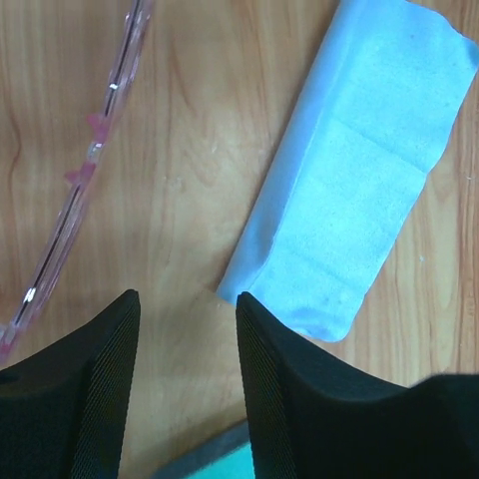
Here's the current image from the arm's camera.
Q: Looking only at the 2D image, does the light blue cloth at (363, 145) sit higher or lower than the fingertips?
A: higher
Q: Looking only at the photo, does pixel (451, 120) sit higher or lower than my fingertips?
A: higher
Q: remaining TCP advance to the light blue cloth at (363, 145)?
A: 6.1 cm
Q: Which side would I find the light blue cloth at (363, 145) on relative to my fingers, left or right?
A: right
